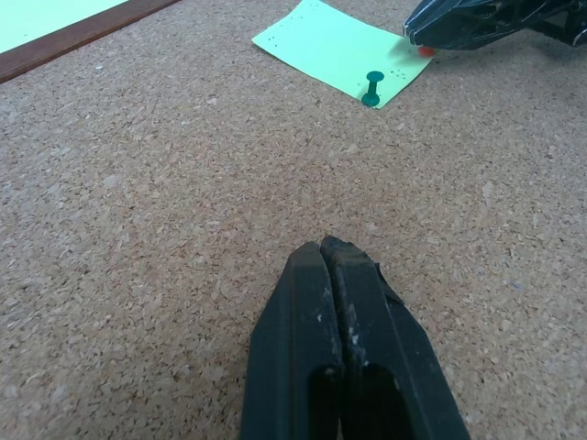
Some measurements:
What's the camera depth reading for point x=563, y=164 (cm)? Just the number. 13.7
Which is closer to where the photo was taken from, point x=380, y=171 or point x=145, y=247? point x=145, y=247
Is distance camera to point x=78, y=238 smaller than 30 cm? yep
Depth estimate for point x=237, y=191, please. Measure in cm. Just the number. 12.1
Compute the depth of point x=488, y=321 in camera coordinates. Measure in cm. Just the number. 9.7
